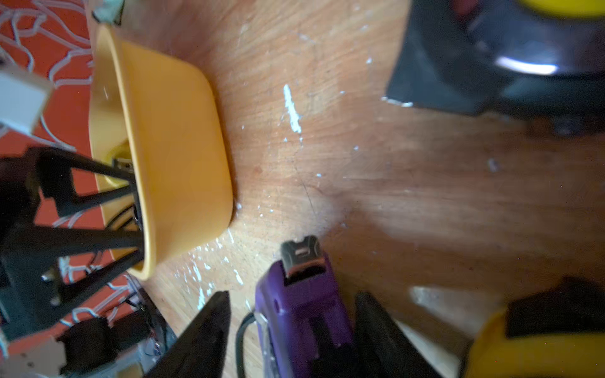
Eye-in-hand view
the spot at (519, 210)-the spot at (57, 112) closer to camera - The spot at (519, 210)
closer one (the spot at (529, 129), the spot at (65, 343)) - The spot at (529, 129)
measured depth of the spot at (268, 131) - 13.9 centimeters
